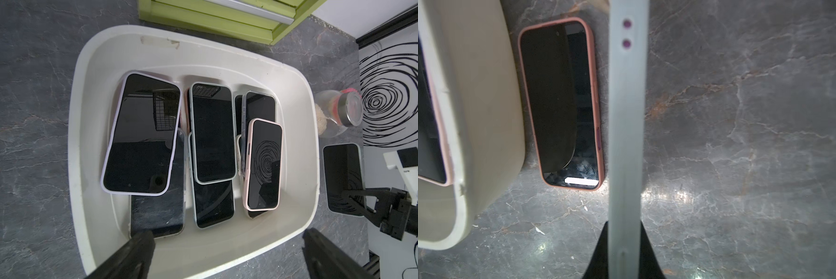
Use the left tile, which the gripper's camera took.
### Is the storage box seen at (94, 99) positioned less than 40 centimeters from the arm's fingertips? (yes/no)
Yes.

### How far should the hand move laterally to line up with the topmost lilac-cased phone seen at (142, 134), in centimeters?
11.1 centimeters to the left.

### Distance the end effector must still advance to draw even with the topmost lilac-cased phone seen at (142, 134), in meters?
~0.131 meters.

